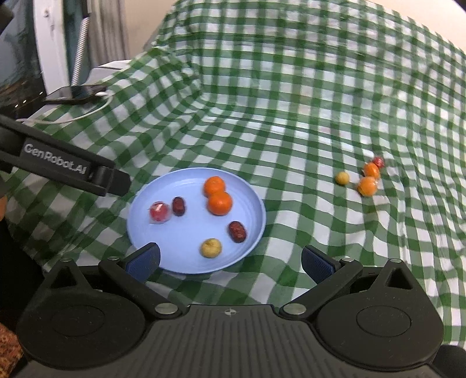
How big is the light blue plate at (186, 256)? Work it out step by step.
Real span ≈ 19.8 cm
Opposite edges: (126, 221), (266, 221)
Span in pixels = 266 − 126 = 140 px
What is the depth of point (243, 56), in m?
0.55
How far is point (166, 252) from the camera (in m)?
0.28
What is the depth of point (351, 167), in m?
0.43
